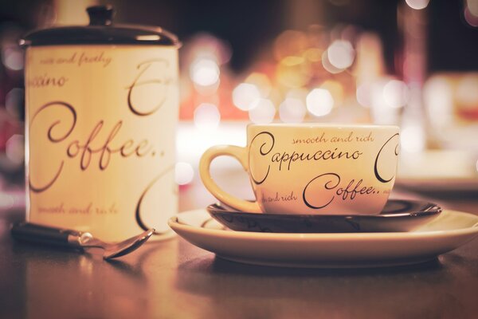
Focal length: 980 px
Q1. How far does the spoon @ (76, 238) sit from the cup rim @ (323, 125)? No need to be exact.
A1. Roughly 18 cm.

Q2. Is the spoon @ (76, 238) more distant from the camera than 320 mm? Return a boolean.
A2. True

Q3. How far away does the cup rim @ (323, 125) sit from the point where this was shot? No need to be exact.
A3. Roughly 63 cm.

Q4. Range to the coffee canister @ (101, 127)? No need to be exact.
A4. Roughly 70 cm.

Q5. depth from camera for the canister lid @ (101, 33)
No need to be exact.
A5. Roughly 70 cm.

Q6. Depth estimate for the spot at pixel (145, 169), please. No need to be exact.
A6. Roughly 71 cm.

